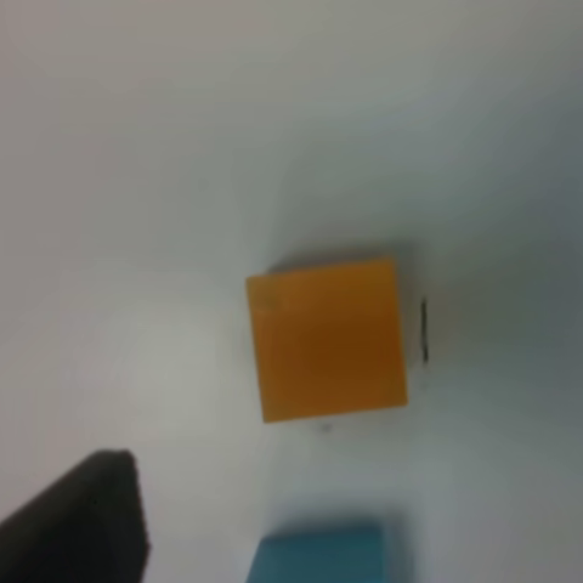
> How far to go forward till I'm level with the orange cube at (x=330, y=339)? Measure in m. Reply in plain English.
Measured along the approach axis, the fingertips are short of the orange cube at (x=330, y=339) by 0.079 metres.
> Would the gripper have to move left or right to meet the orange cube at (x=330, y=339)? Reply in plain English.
In this image, the orange cube at (x=330, y=339) sits on the gripper's left.
